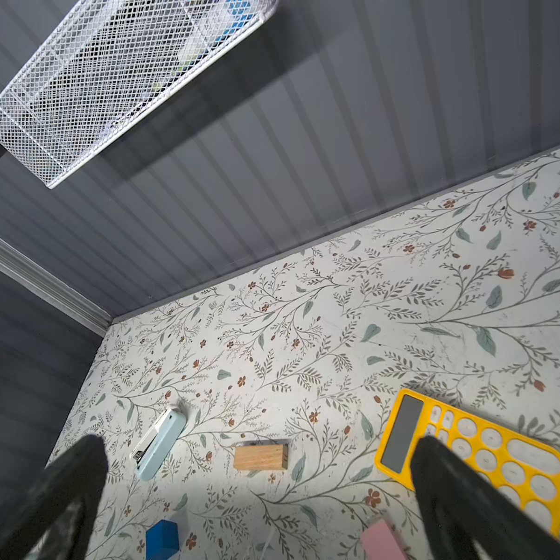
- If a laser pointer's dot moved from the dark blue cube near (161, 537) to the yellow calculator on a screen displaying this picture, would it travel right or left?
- right
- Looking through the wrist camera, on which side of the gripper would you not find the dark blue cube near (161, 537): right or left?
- right
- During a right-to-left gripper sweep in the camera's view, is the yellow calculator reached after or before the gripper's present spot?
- before
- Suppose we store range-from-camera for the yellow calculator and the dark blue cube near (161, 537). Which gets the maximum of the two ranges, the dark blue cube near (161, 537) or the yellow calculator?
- the dark blue cube
